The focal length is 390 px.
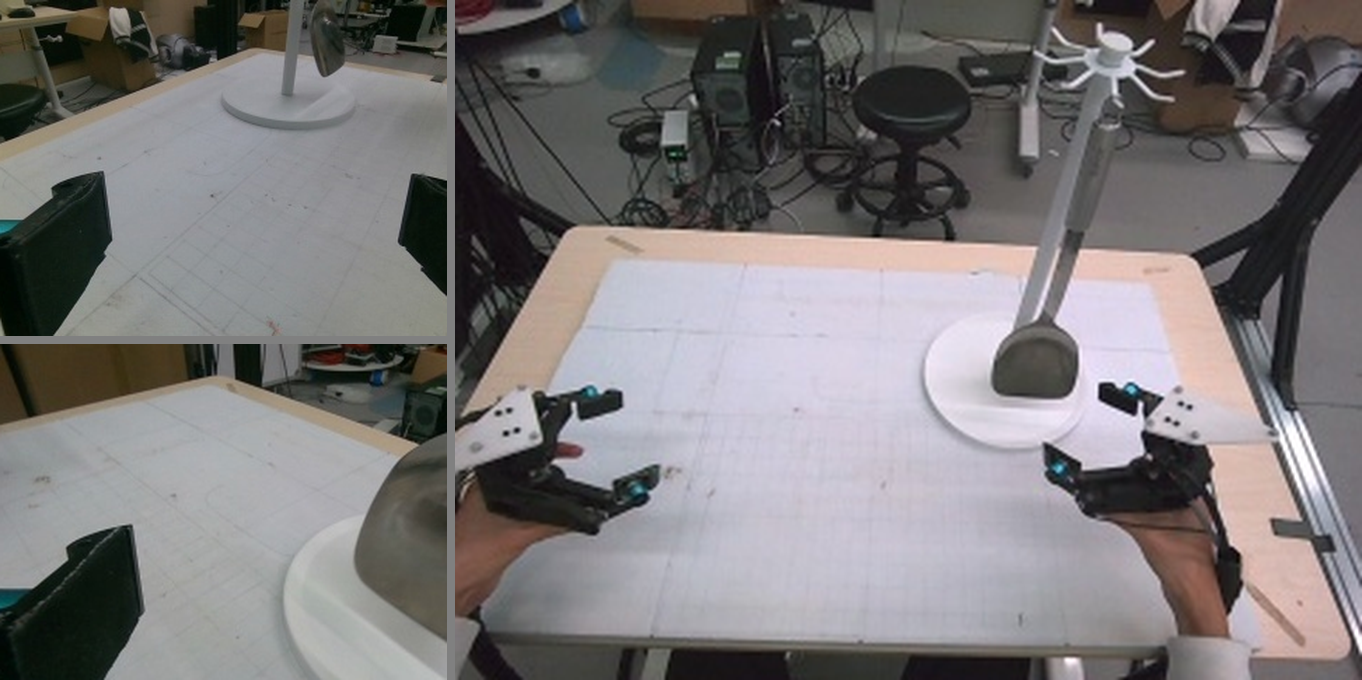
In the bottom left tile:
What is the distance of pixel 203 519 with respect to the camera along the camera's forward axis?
0.37 m

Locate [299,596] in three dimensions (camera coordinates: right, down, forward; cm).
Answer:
(5.2, 5.8, 26.4)

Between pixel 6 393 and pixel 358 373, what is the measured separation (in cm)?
239.5

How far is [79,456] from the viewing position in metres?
0.51

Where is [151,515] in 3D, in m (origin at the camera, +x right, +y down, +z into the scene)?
(-0.067, 0.004, 0.386)

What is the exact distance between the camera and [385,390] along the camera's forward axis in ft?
9.08

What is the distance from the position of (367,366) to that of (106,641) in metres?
3.12

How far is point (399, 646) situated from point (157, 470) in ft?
1.08

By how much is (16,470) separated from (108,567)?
0.47 meters

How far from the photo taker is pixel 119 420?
0.61m

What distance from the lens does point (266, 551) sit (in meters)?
0.33

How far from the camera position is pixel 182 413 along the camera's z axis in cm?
61.5

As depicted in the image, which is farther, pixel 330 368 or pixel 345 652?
pixel 330 368

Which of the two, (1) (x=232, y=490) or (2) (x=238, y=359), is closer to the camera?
(1) (x=232, y=490)

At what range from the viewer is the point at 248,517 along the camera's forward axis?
1.211ft

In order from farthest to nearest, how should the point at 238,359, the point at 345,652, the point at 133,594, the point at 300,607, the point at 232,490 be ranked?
the point at 238,359 → the point at 232,490 → the point at 300,607 → the point at 345,652 → the point at 133,594

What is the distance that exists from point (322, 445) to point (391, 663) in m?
0.32

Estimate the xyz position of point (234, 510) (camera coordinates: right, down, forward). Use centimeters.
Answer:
(1.1, -0.2, 38.1)

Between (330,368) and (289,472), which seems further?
(330,368)

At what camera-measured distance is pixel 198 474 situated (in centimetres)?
44.7

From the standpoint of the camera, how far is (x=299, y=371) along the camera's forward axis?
279.2 centimetres

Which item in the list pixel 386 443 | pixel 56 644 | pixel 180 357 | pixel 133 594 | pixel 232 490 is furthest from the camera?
pixel 180 357

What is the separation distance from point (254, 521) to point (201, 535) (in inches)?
1.95
